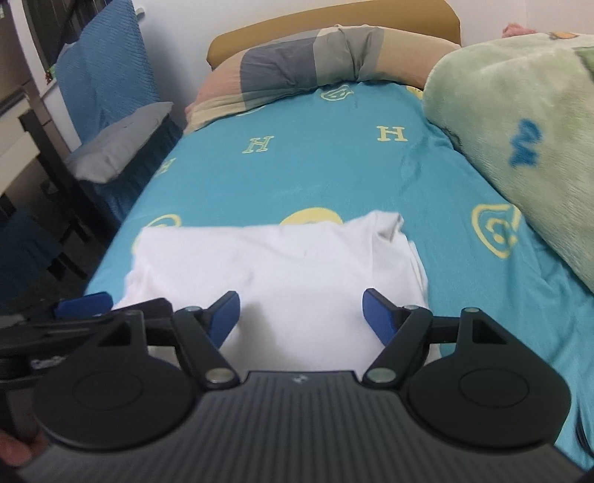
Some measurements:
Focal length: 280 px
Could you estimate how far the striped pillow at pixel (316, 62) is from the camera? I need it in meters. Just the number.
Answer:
0.483
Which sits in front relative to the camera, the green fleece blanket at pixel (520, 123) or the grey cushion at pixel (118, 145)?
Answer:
green fleece blanket
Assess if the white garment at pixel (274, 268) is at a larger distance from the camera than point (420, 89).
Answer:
no
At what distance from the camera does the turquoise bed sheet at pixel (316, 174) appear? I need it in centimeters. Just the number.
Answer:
31.9
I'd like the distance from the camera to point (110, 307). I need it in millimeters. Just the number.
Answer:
195
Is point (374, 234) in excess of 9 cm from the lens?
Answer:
yes
